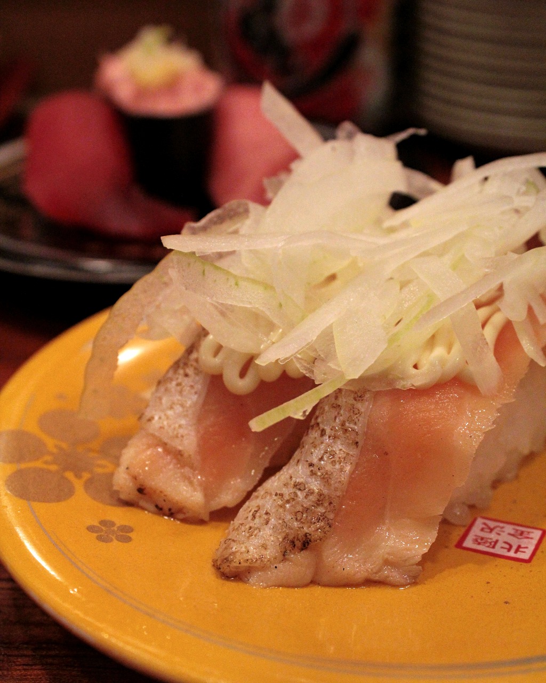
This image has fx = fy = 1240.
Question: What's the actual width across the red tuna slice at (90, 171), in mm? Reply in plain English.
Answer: Something like 30 millimetres.

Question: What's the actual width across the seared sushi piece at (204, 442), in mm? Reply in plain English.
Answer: Something like 25 millimetres.

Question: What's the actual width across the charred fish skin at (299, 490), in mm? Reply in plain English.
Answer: Something like 11 millimetres.

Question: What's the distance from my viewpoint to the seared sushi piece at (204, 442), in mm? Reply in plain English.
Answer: Roughly 211 millimetres from the viewpoint.

